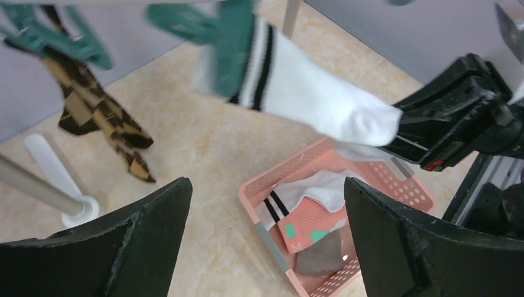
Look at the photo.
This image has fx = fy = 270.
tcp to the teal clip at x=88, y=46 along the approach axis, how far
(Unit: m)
0.11 m.
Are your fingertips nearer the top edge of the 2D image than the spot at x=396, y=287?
Yes.
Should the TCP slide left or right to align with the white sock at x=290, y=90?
From what I can see, right.
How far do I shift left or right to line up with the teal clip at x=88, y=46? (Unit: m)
Something like 0.13 m to the left.
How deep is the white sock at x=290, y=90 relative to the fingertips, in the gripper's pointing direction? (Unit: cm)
About 8 cm, forward only.
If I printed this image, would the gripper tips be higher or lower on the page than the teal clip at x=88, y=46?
In the image, the gripper tips appear lower than the teal clip at x=88, y=46.
